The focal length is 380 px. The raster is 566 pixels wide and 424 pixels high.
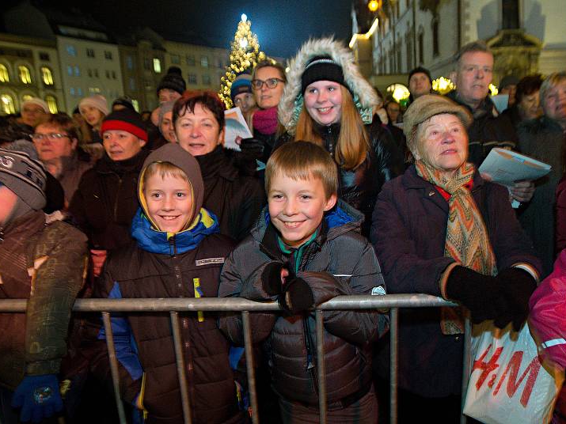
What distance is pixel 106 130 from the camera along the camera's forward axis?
3.55 m

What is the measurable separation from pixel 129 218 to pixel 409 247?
7.36 ft

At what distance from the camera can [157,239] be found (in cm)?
220

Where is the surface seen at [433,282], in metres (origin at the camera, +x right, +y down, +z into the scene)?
(0.70, 0.33, 1.79)

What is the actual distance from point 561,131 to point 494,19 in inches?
1066

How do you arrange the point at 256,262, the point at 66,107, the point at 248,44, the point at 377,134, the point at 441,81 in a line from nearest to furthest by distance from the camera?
the point at 256,262
the point at 377,134
the point at 441,81
the point at 248,44
the point at 66,107

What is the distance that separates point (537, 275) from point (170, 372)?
1982 millimetres

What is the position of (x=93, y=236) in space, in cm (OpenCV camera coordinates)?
(-166, 22, 328)

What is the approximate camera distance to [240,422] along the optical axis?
7.69ft

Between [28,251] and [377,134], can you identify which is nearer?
[28,251]

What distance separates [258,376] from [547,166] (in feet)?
9.51

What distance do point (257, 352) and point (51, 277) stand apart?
1212mm

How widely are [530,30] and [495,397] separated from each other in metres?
30.1

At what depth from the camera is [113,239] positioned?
3.21 meters

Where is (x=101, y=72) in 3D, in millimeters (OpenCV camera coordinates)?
(-25586, -19697, 52783)

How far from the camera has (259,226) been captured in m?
2.14

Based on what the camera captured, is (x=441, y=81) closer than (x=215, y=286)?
No

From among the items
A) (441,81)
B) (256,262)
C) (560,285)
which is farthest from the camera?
(441,81)

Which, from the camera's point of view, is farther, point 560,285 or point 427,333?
point 427,333

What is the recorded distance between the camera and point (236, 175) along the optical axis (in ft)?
10.0

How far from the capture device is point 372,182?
3.07 m

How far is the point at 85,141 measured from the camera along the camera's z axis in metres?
5.88

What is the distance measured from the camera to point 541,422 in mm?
1511
